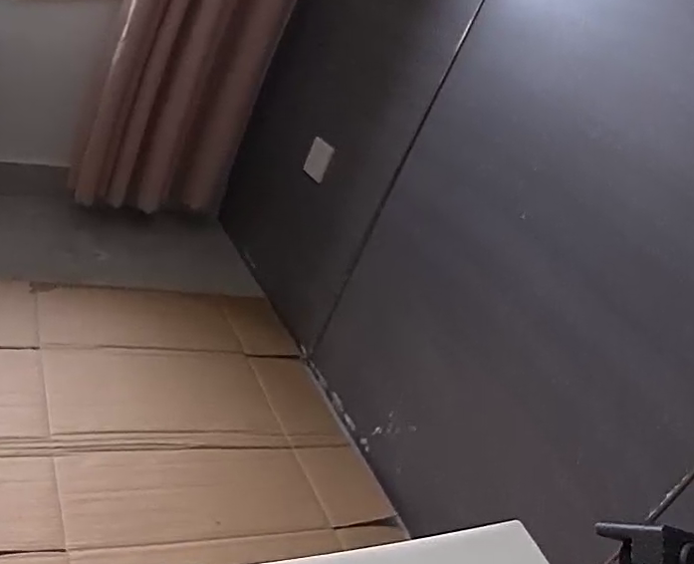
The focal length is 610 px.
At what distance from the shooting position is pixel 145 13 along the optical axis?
1259mm

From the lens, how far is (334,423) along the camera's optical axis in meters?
1.147

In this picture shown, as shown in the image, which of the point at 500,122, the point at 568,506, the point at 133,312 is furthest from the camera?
the point at 133,312

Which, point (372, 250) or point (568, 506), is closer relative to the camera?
point (568, 506)

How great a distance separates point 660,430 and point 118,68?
50.57 inches

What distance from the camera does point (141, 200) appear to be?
4.988 ft

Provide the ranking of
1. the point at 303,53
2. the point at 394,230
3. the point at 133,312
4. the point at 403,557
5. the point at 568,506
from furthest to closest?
the point at 303,53
the point at 133,312
the point at 394,230
the point at 568,506
the point at 403,557

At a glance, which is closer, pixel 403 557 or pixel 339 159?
pixel 403 557

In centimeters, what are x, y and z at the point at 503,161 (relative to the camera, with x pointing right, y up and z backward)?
(23.7, 19.2, -91.6)

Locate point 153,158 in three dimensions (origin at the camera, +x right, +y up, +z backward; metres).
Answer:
(-0.468, 0.325, -1.468)

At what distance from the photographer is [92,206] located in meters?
1.561

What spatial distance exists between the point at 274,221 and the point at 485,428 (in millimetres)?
811

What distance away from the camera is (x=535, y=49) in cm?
88.5

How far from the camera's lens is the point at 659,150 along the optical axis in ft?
2.294

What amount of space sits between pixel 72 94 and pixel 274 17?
53.2 centimetres

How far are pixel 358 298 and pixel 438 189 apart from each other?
27.4 cm

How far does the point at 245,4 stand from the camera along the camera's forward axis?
4.589 ft

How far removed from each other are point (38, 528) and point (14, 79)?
1136 mm

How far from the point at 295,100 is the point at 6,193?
78.4 centimetres

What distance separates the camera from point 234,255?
1.621 m

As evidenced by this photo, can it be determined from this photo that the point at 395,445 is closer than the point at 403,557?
No

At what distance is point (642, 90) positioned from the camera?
72.6 centimetres

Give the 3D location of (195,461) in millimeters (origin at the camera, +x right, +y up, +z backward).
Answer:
(-240, -279, -916)
